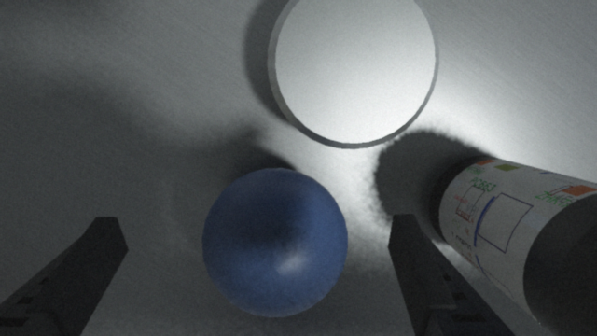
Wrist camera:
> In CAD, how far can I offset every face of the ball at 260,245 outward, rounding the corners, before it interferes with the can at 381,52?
1.7cm
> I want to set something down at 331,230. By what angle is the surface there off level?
52°
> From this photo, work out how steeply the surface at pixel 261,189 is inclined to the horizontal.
62°
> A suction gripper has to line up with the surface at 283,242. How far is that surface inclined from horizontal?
23°
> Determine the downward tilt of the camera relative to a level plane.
79°
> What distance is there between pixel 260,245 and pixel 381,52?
10.5cm
